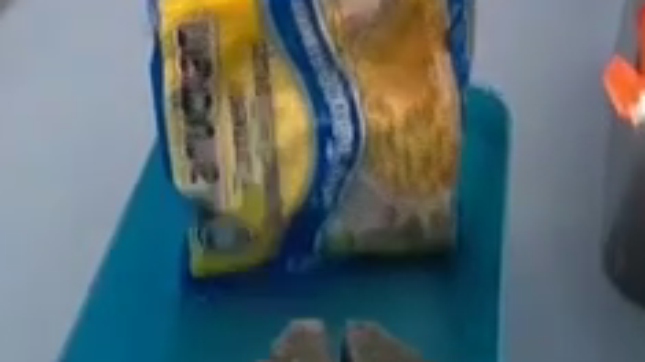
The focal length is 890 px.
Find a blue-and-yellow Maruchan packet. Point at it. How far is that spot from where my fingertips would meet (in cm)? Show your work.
Where the fingertips would meet: pixel (337, 358), depth ≈ 11.0 cm
Blue-and-yellow Maruchan packet: pixel (311, 67), depth ≈ 30.9 cm
Forward = object depth − fingertip depth = 30.9 − 11.0 = 19.9 cm
Right of the fingertips ≈ 1.0 cm
Down from the fingertips ≈ -6.6 cm
Total distance = √(forward² + right² + down²) = √(19.9² + 1.0² + (-6.6)²) = 21.0 cm
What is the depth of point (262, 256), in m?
0.346
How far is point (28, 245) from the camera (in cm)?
37.5
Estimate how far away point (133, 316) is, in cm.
30.7
